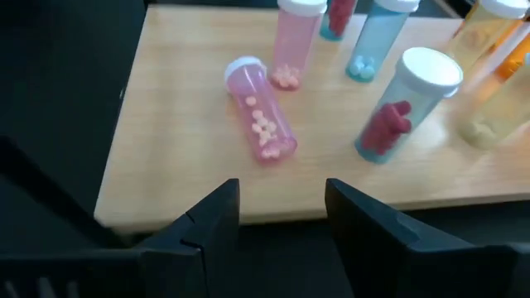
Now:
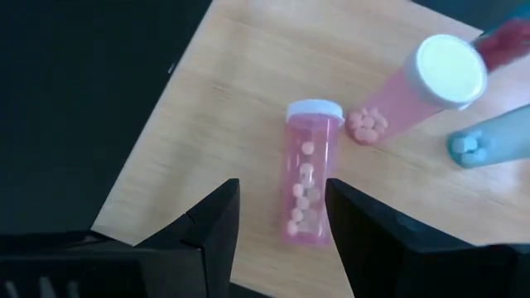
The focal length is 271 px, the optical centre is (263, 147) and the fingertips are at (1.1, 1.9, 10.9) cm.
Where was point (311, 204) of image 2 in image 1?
[271, 133]
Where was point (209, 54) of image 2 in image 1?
[149, 75]
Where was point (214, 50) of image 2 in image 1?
[152, 71]
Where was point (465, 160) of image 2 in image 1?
[364, 76]
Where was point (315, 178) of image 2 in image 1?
[266, 116]
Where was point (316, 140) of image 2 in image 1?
[255, 91]
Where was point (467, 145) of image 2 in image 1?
[358, 65]
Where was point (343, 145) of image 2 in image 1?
[276, 94]
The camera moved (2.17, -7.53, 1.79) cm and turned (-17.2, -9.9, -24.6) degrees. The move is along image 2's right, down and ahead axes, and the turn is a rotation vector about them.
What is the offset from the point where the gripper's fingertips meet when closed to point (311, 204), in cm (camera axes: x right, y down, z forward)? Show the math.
Same point in image 1: (271, 133)
Lens distortion: small
Without the rotation = (271, 133) rotated by (17.2, 9.9, 24.6) degrees = (343, 64)
Parallax in y = 64 − 204 = -140 px
Pixels from centre = 64 − 147 = -83 px
Depth = (focal length × move down − pixels from centre × move ahead) / parallax = (271 × (-7.53) − (-83) × 1.79) / (-140) = (-2040.63 − (-148.57)) / (-140) = -1892.06 / (-140) = 13.5 cm
Right of the camera = (x − centre x) × depth / focal length = (311 − 263) × 13.5 / 271 = 2.4 cm
Down from the camera = (y − centre y) × depth / focal length = (204 − 147) × 13.5 / 271 = 2.8 cm
Offset = (right, down, depth) − fingertips = (2.4, 2.8, 13.5) − (1.1, 1.9, 10.9) = (1.3, 0.9, 2.6) cm
Between the fingers? no
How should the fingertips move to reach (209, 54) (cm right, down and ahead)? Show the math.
Same point in image 1: (149, 75)
Lens distortion: small
Without the rotation = (149, 75) rotated by (17.2, 9.9, 24.6) degrees = (248, -52)
Parallax in y = -52 − 54 = -106 px
Pixels from centre = -52 − 147 = -199 px
Depth = (focal length × move down − pixels from centre × move ahead) / parallax = (271 × (-7.53) − (-199) × 1.79) / (-106) = (-2040.63 − (-356.21)) / (-106) = -1684.42 / (-106) = 15.9 cm
Right of the camera = (x − centre x) × depth / focal length = (209 − 263) × 15.9 / 271 = -3.2 cm
Down from the camera = (y − centre y) × depth / focal length = (54 − 147) × 15.9 / 271 = -5.5 cm
Offset = (right, down, depth) − fingertips = (-3.2, -5.5, 15.9) − (1.1, 1.9, 10.9) = (-4.3, -7.4, 5.0) cm
Between the fingers? no
